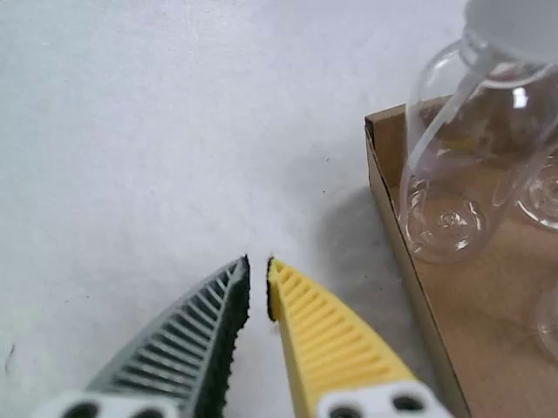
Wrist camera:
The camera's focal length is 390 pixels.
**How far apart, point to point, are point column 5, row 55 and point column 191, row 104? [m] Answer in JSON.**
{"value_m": 0.211}

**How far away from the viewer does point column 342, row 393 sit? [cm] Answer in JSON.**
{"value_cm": 7.9}

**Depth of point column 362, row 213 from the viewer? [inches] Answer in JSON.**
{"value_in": 7.9}

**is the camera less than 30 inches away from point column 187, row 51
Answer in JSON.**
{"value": true}

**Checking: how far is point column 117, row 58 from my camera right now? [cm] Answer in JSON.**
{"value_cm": 31.0}

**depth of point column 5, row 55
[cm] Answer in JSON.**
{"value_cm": 34.8}

